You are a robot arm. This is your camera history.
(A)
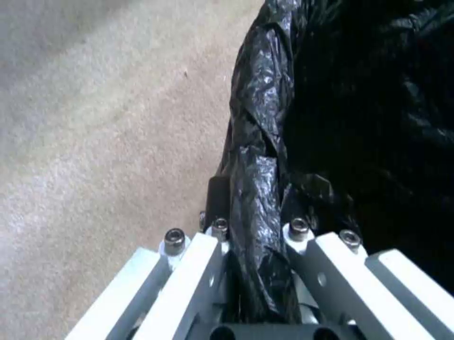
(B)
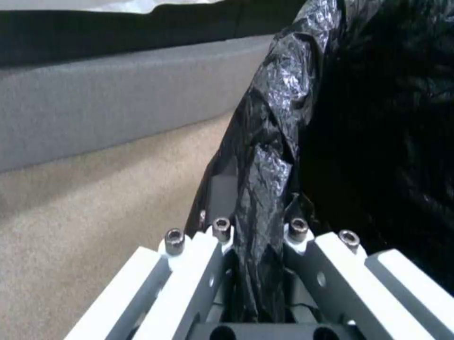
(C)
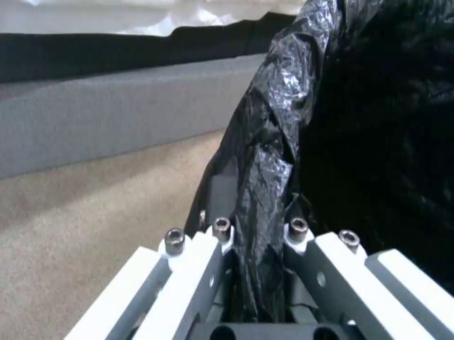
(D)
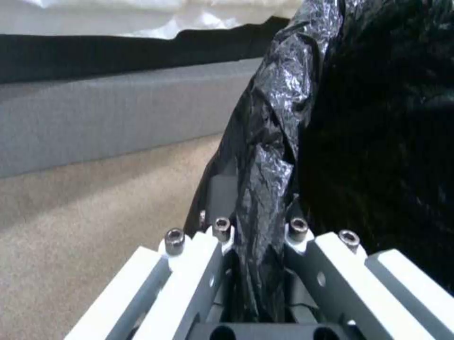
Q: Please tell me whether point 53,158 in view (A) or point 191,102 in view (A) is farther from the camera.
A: point 191,102 in view (A)
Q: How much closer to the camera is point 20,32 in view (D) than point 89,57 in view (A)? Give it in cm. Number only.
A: 8.2
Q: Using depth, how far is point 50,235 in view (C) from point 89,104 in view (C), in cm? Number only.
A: 18.9
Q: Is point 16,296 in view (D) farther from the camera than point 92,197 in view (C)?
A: No.
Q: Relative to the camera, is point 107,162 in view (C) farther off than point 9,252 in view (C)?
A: Yes.
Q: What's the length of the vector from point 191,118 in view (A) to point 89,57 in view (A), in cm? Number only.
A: 16.8
